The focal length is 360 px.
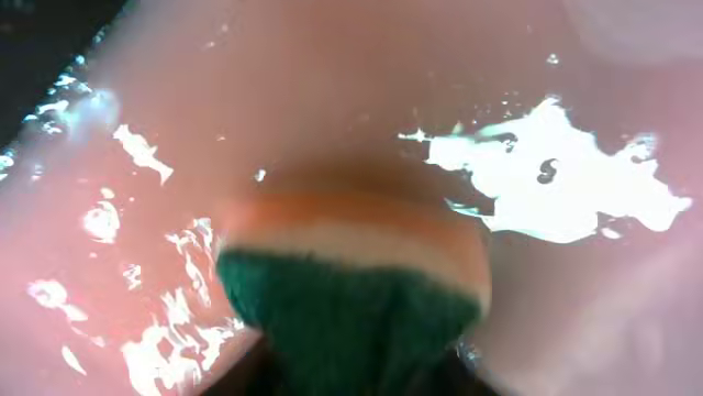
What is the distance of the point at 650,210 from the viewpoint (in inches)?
3.04

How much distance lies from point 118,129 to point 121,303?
0.155 ft

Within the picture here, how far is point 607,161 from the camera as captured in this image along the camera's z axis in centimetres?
7.4

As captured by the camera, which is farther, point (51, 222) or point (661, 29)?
point (51, 222)

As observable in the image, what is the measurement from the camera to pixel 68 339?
0.100 metres

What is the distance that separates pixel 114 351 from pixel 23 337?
0.025 metres

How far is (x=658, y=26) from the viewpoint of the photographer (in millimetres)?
65

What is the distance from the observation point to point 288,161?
3.06 inches

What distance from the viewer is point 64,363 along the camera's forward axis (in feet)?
0.337

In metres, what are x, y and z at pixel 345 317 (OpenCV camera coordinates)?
(-0.002, 0.024, 0.072)

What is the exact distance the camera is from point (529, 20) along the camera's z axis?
66mm

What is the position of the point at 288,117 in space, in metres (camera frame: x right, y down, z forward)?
(-0.014, -0.017, 0.075)

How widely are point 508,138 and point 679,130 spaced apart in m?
0.034

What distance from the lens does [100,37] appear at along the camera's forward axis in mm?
69

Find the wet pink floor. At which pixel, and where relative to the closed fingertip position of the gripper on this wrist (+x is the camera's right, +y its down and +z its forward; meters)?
[328, 99], offset (-0.004, -0.054, -0.023)

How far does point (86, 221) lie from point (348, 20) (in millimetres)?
78
